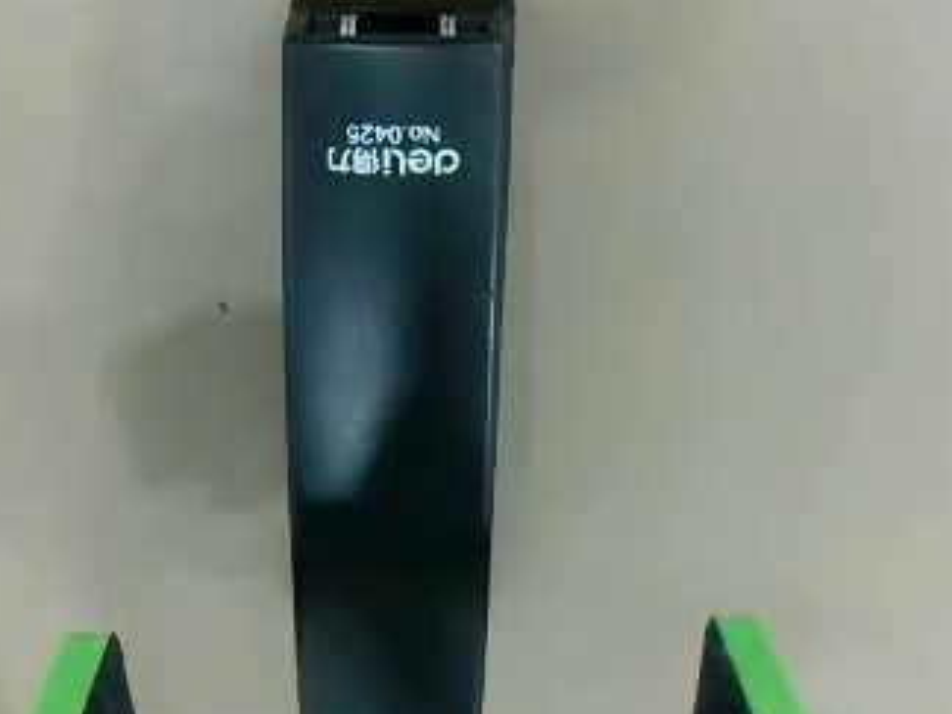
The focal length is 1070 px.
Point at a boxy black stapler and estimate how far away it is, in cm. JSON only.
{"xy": [395, 74], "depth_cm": 12.4}
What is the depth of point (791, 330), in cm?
17.6
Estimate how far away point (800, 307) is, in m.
0.174
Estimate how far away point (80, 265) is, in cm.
17.5
